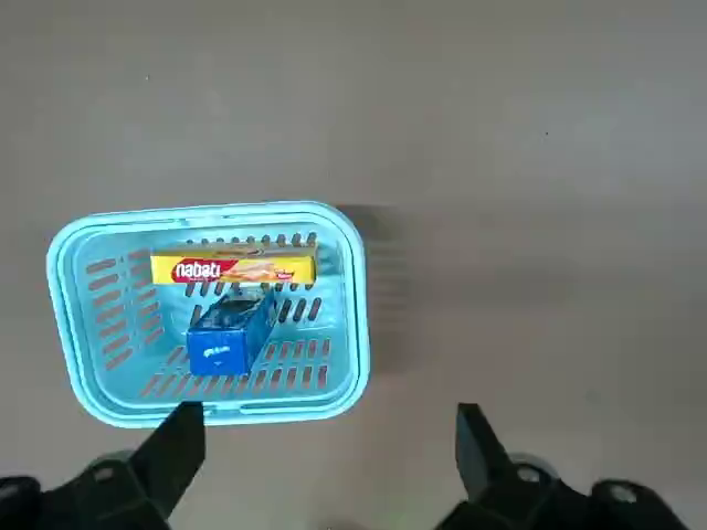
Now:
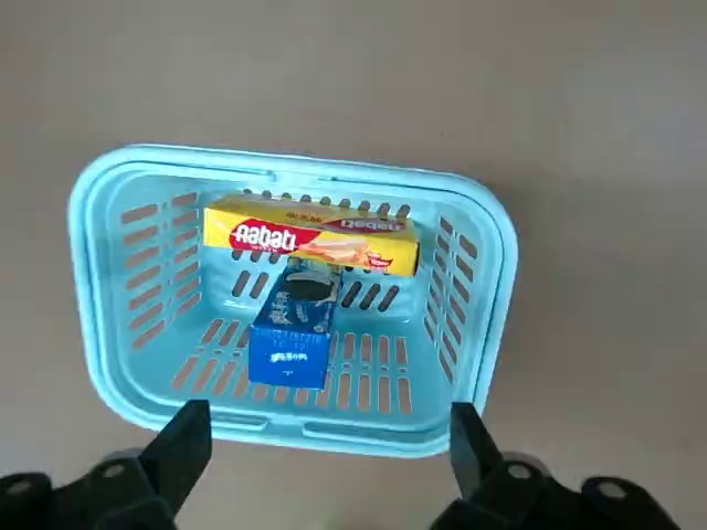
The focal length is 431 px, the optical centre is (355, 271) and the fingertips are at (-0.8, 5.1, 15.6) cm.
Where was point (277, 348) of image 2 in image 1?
[208, 345]
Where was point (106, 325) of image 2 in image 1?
[82, 350]
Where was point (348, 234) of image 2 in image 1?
[259, 258]
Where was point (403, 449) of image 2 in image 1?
[317, 411]
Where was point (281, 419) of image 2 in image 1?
[224, 405]
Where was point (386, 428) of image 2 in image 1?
[305, 399]
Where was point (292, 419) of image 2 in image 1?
[233, 404]
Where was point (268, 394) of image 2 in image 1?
[215, 390]
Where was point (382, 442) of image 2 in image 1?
[301, 408]
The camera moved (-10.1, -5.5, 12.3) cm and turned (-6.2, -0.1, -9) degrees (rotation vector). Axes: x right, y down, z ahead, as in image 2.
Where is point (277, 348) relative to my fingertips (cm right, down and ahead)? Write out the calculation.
Match in image 1: (208, 345)
Lens distortion: small
Corrected for the turn = (208, 345) rotated by (6.2, 0.1, 9) degrees = (204, 274)
Parallax in y = 274 - 348 = -74 px
Pixels from centre = 274 - 271 = 3 px
Depth = (focal length * move down - pixels from centre * move ahead) / parallax = (431 * (-5.5) - 3 * 12.3) / (-74) = (-2370.5 - 36.9) / (-74) = -2407.4 / (-74) = 32.5 cm
Right of the camera = (x - centre x) * depth / focal length = (277 - 355) * 32.5 / 431 = -5.9 cm
Down from the camera = (y - centre y) * depth / focal length = (348 - 271) * 32.5 / 431 = 5.8 cm
Offset = (right, down, depth) - fingertips = (-5.9, 5.8, 32.5) - (-0.8, 5.1, 15.6) = (-5.1, 0.7, 16.9) cm
Between the fingers? no
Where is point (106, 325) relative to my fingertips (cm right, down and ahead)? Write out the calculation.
Match in image 1: (82, 350)
Lens distortion: small
Corrected for the turn = (82, 350) rotated by (6.2, 0.1, 9) degrees = (80, 260)
Parallax in y = 260 - 325 = -65 px
Pixels from centre = 260 - 271 = -11 px
Depth = (focal length * move down - pixels from centre * move ahead) / parallax = (431 * (-5.5) - (-11) * 12.3) / (-65) = (-2370.5 - (-135.3)) / (-65) = -2235.2 / (-65) = 34.4 cm
Right of the camera ~ -20.1 cm
Down from the camera ~ 4.4 cm
Offset = (right, down, depth) - fingertips = (-20.1, 4.4, 34.4) - (-0.8, 5.1, 15.6) = (-19.3, -0.7, 18.8) cm
Between the fingers? no
